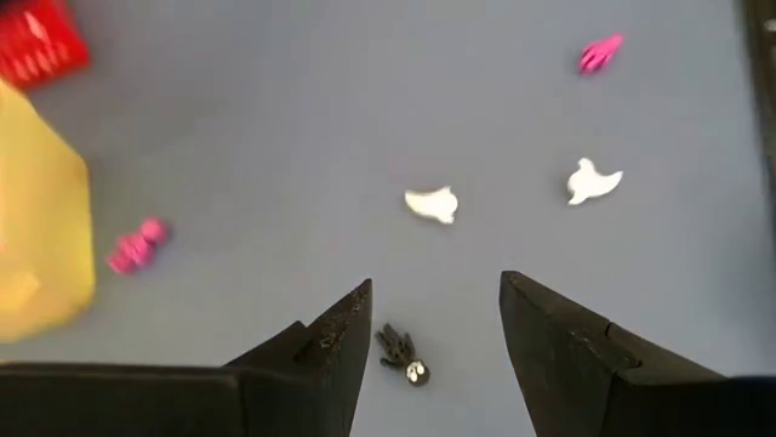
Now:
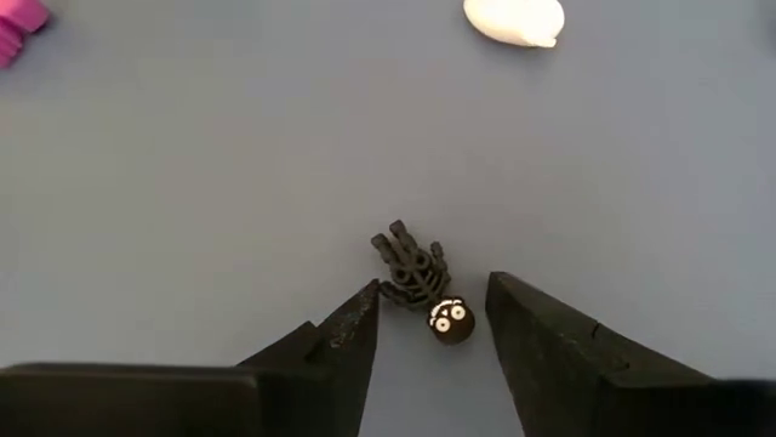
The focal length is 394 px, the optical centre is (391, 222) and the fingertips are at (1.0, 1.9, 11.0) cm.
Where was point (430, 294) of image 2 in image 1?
[405, 362]
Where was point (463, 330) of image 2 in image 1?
[424, 379]
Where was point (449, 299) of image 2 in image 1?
[415, 361]
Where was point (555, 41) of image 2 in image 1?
[453, 218]
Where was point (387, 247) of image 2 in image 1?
[382, 338]
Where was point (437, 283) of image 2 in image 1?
[409, 355]
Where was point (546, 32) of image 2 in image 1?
[448, 215]
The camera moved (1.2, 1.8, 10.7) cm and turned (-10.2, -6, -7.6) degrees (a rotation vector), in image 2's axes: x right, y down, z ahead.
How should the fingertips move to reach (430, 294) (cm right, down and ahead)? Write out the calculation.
In image 1: (405, 362)
Lens distortion: small
With the camera's turn undone = (405, 362) rotated by (10.2, 6, 7.6) degrees = (432, 291)
Parallax in y = 291 - 294 = -3 px, too small to triangulate
Depth: about 9.8 cm
Right of the camera = (x - centre x) * depth / focal length = (430 - 391) * 9.8 / 394 = 1.0 cm
Down from the camera = (y - centre y) * depth / focal length = (294 - 222) * 9.8 / 394 = 1.8 cm
From the fingertips = (right, down, depth) - fingertips = (1.0, 1.8, 9.8) - (1.0, 1.9, 11.0) = (0.0, -0.1, -1.2) cm
Between the fingers? yes
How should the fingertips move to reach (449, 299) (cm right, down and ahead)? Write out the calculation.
In image 1: (415, 361)
Lens distortion: small
With the camera's turn undone = (415, 361) rotated by (10.2, 6, 7.6) degrees = (441, 292)
Parallax in x = 441 - 449 = -8 px, too small to triangulate
Depth: about 9.7 cm
Right of the camera = (x - centre x) * depth / focal length = (449 - 391) * 9.7 / 394 = 1.4 cm
Down from the camera = (y - centre y) * depth / focal length = (299 - 222) * 9.7 / 394 = 1.9 cm
From the fingertips = (right, down, depth) - fingertips = (1.4, 1.9, 9.7) - (1.0, 1.9, 11.0) = (0.4, 0.0, -1.3) cm
Between the fingers? yes
